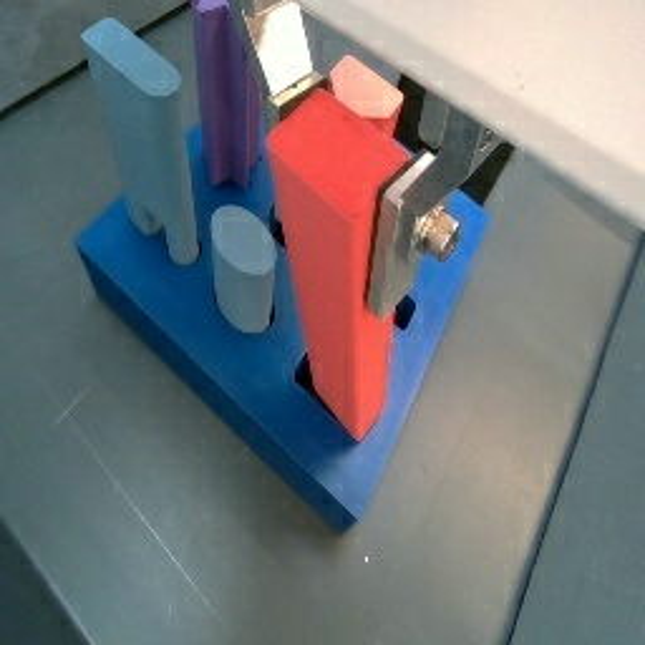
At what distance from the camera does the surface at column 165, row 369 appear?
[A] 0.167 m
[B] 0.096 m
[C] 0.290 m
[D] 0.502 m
[C]
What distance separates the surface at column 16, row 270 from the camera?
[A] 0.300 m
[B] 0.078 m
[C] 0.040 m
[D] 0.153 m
[A]
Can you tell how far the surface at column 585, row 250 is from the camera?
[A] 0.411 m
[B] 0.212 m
[A]
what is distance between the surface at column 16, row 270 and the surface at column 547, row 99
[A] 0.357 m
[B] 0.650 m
[A]
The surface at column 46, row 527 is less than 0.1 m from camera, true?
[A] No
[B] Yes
[A]
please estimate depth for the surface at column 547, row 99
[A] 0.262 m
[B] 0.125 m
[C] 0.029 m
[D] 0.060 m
[D]
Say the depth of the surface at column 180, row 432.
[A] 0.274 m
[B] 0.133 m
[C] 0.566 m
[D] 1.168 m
[A]
